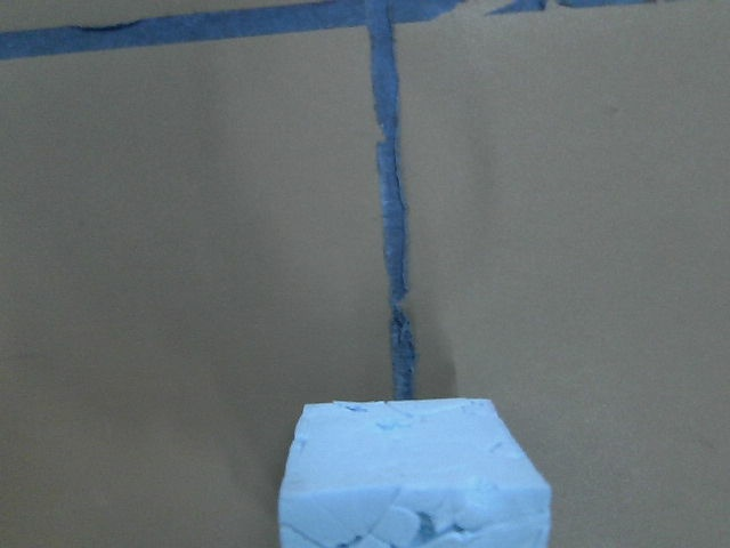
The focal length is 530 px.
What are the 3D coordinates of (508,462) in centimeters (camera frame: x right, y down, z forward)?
(3.5, 4.5, 13.0)

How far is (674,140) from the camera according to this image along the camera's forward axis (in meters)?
0.188

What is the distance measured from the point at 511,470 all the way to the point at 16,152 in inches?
7.79

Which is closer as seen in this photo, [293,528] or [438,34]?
[293,528]

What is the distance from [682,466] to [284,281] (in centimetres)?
15.9

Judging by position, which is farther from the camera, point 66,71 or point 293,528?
point 66,71

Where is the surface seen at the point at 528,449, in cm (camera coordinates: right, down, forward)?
(5.9, 6.2, 19.2)

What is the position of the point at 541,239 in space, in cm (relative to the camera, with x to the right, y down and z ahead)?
(6.3, -1.4, 19.0)

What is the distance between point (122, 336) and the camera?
0.194 metres

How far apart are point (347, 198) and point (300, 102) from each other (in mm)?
38

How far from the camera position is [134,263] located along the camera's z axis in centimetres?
19.3

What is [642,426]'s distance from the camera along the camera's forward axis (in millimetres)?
191

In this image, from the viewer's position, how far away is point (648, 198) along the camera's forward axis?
189 mm

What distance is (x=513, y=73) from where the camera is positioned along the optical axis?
18.8 centimetres

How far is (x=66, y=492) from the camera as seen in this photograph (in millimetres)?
196

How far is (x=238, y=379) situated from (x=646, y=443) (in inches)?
5.87

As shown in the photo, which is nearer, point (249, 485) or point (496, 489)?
point (496, 489)

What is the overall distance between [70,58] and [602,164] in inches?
7.69

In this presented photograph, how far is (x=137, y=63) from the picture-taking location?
19.1cm

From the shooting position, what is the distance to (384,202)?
0.625 ft

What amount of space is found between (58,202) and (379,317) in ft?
0.407
